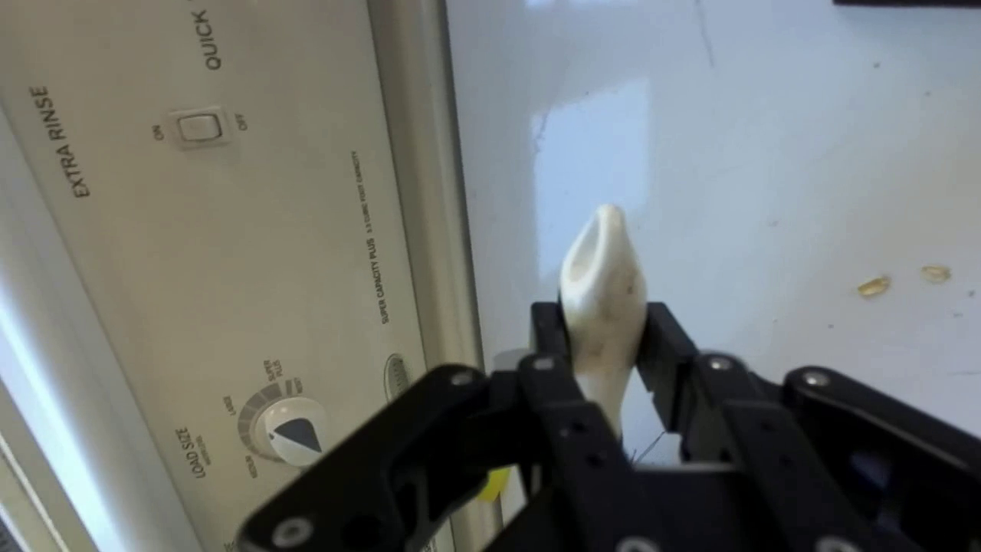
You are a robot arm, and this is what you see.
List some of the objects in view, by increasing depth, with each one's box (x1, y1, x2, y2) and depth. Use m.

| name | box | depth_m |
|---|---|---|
| small tan crumb | [920, 264, 952, 284] | 0.190 |
| small tan crumb | [857, 276, 891, 297] | 0.201 |
| white washing machine | [0, 0, 480, 552] | 0.263 |

